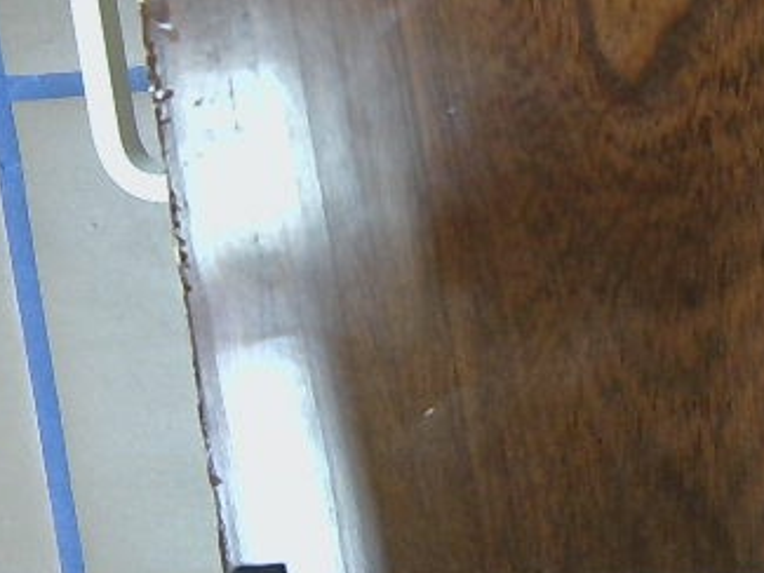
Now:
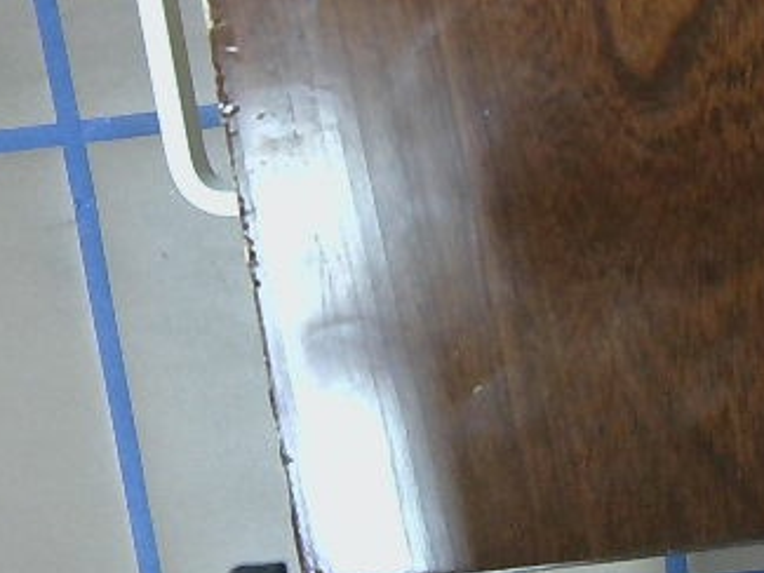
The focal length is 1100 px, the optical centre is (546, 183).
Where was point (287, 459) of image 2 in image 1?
[217, 480]
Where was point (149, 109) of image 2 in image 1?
[77, 70]
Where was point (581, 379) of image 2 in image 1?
[544, 404]
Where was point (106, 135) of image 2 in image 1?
[33, 94]
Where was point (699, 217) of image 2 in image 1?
[680, 234]
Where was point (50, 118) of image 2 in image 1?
out of view
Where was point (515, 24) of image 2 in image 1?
[488, 13]
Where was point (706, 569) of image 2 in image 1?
hidden
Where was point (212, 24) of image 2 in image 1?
out of view
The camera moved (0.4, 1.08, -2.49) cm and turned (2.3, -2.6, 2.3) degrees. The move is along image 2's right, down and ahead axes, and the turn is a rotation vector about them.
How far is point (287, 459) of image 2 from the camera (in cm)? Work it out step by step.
Match in image 1: (217, 480)
Lens distortion: small
Corrected for the turn = (217, 480) rotated by (-2.3, 2.6, -2.3) degrees = (280, 536)
Shift in y = 536 - 459 = 77 px
Pixels from centre = 536 - 183 = 353 px
Depth = (focal length * move down - pixels from centre * move ahead) / shift = (1100 * 1.08 - 353 * (-2.49)) / 77 = (1188 - (-878.97)) / 77 = 2066.97 / 77 = 26.8 cm
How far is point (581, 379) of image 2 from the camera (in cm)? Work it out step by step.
Match in image 1: (544, 404)
Lens distortion: small
Corrected for the turn = (544, 404) rotated by (-2.3, 2.6, -2.3) degrees = (604, 450)
Shift in y = 450 - 379 = 71 px
Pixels from centre = 450 - 183 = 267 px
Depth = (focal length * move down - pixels from centre * move ahead) / shift = (1100 * 1.08 - 267 * (-2.49)) / 71 = (1188 - (-664.83)) / 71 = 1852.83 / 71 = 26.1 cm
